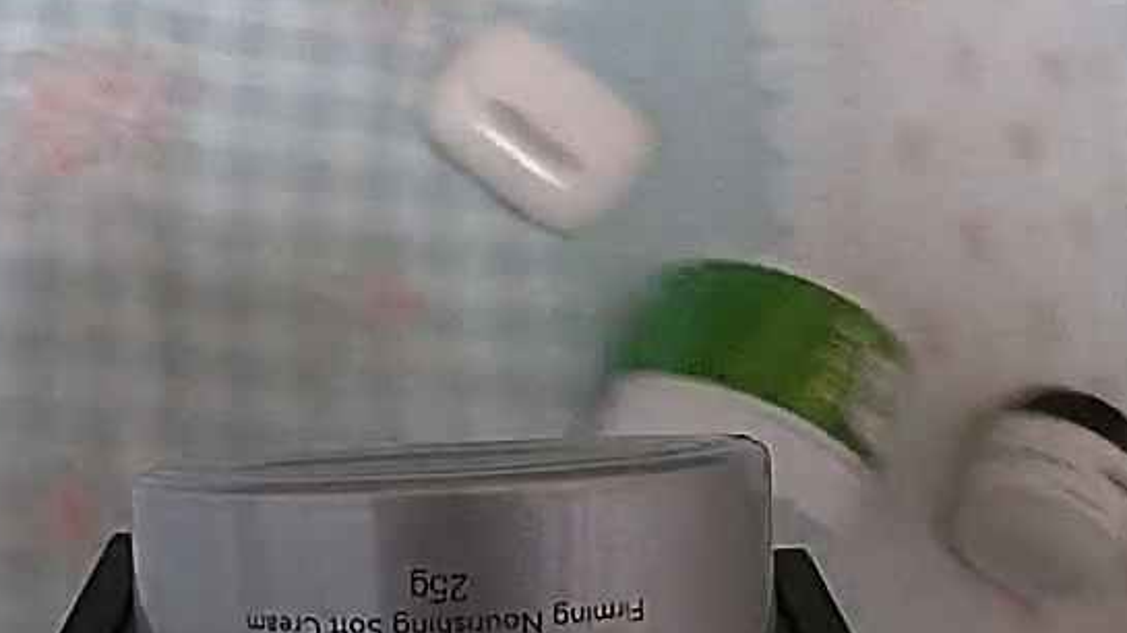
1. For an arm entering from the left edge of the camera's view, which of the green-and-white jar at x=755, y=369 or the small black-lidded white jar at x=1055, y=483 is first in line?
the green-and-white jar
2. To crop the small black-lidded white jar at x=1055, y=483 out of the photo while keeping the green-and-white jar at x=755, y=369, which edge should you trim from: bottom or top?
bottom
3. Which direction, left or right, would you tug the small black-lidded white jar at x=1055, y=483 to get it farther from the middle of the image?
right
